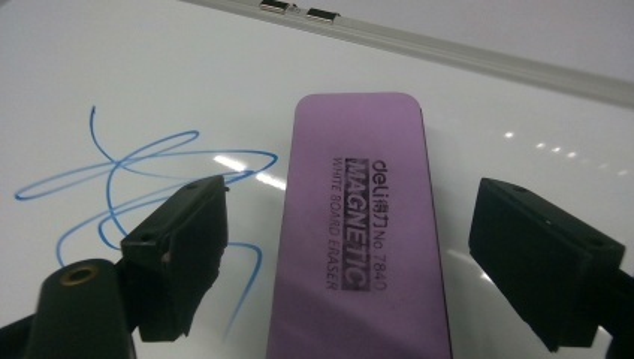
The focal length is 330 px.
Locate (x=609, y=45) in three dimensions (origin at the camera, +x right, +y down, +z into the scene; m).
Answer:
(0.166, -0.076, 0.184)

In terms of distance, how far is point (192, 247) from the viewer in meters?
0.074

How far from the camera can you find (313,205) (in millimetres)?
93

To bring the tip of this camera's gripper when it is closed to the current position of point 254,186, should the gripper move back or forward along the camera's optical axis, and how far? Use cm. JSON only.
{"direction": "forward", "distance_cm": 3.7}

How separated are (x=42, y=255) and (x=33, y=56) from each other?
0.479 ft

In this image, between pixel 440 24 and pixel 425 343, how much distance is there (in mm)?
192

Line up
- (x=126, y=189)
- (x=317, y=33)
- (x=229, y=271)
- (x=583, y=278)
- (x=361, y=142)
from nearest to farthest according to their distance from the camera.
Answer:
(x=583, y=278), (x=361, y=142), (x=229, y=271), (x=126, y=189), (x=317, y=33)

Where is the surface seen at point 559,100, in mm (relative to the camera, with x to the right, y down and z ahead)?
(120, -38, 158)

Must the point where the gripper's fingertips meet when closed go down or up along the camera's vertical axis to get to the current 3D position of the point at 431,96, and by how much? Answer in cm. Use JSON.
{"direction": "up", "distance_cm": 4.9}

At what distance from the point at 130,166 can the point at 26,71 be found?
118mm

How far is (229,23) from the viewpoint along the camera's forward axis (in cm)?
20.7

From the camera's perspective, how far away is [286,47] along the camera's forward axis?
0.192 metres

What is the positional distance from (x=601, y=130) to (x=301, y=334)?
0.164 metres

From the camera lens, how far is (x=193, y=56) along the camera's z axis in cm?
19.5

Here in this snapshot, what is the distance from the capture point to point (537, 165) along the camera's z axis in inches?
5.64

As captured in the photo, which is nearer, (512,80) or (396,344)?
(396,344)

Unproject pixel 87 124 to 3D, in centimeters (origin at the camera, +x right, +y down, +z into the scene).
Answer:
(-12.5, -3.0, 17.6)

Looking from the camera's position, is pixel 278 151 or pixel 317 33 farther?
pixel 317 33

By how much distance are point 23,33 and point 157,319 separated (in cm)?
26.3

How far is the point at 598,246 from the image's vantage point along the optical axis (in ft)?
0.202

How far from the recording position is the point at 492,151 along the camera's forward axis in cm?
14.8

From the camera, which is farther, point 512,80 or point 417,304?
point 512,80

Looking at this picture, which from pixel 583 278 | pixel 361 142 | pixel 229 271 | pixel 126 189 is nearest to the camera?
pixel 583 278

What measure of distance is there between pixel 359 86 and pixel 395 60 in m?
0.027

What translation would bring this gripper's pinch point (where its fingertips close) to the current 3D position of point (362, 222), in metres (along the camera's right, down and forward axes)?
(0.004, 0.005, -0.022)

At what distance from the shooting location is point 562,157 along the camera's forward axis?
0.144 m

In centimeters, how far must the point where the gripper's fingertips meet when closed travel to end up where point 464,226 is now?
5.7
